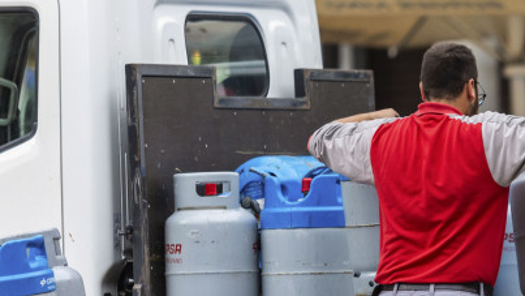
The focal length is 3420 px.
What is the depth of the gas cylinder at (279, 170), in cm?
1388.3
